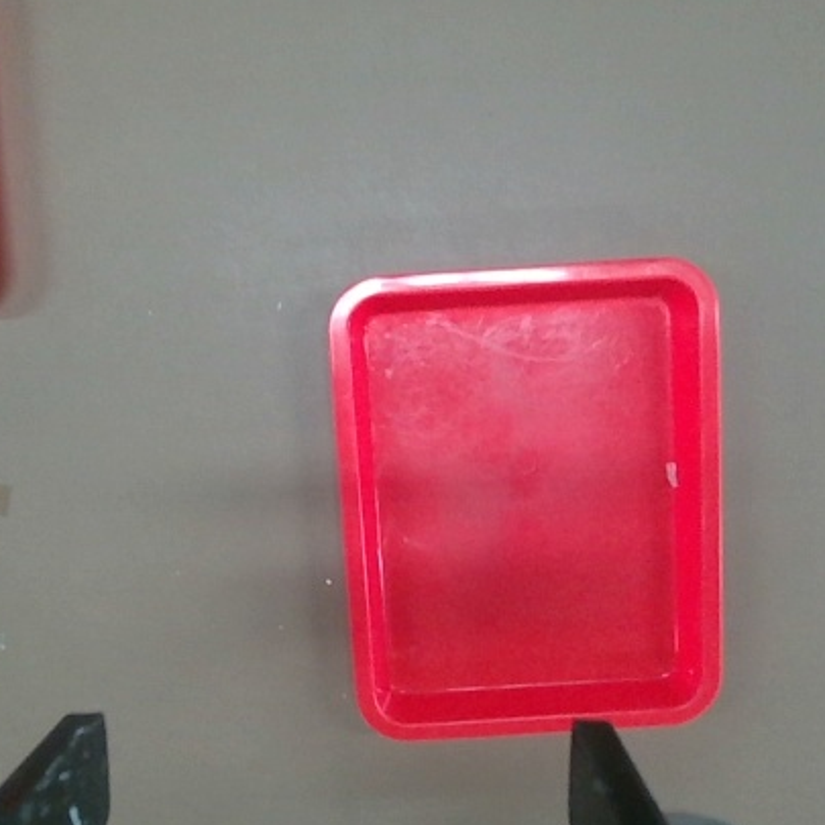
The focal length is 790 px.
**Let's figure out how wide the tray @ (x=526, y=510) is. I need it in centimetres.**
About 26.6 cm.

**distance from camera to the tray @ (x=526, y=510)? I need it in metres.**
Around 0.578 m.

